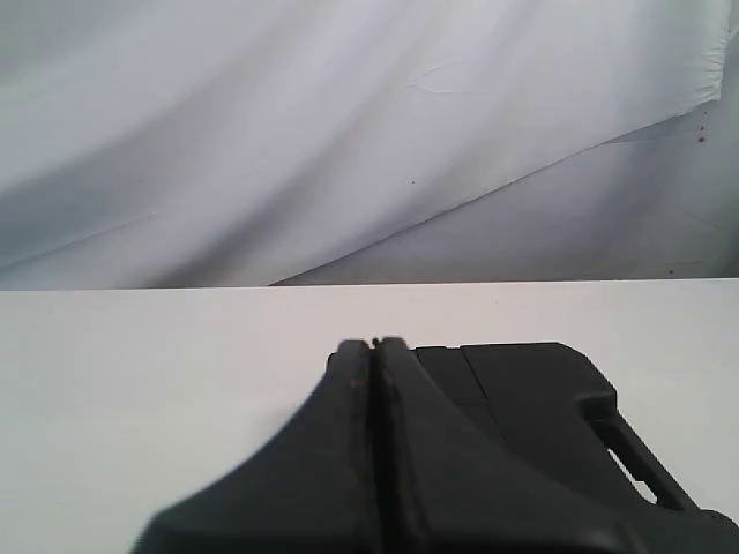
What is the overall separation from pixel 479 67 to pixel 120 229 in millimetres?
631

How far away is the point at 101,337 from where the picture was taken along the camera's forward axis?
0.59 metres

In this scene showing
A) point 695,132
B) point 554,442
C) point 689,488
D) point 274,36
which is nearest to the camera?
point 554,442

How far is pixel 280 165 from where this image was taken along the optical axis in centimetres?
91.6

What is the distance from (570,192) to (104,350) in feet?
2.55

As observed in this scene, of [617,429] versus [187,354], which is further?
[187,354]

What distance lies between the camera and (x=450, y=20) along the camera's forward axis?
34.60 inches

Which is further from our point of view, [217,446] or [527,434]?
[217,446]

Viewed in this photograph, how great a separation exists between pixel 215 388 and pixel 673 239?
2.915 feet

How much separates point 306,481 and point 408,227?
3.038 feet

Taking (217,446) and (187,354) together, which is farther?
(187,354)

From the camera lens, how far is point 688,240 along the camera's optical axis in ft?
3.44

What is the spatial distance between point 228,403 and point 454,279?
61.9 centimetres

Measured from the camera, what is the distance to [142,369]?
1.770 ft

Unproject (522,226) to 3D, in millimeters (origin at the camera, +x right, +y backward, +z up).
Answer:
(276, -1015, 44)

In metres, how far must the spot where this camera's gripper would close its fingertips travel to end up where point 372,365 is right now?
0.02

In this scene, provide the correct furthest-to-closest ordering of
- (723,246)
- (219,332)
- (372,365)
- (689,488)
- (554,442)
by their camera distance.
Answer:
(723,246)
(219,332)
(689,488)
(554,442)
(372,365)

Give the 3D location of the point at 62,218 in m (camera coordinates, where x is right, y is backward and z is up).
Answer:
(-0.481, -0.905, 0.052)

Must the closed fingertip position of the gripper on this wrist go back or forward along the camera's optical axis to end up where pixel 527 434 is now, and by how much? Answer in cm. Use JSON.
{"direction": "forward", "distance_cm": 25.2}

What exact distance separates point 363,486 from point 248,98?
86.8 cm

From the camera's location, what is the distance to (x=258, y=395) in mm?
502

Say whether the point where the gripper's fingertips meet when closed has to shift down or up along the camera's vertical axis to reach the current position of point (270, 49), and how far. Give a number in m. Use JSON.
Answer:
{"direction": "up", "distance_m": 0.336}

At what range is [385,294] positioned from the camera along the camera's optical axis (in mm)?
697

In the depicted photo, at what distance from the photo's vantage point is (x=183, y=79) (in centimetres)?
85.4

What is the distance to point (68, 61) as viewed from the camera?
0.83 meters

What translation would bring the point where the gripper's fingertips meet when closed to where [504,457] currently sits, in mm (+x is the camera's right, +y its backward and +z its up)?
(16, 47, 6)

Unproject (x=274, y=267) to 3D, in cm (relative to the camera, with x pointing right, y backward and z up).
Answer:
(-16.1, -98.0, -2.7)
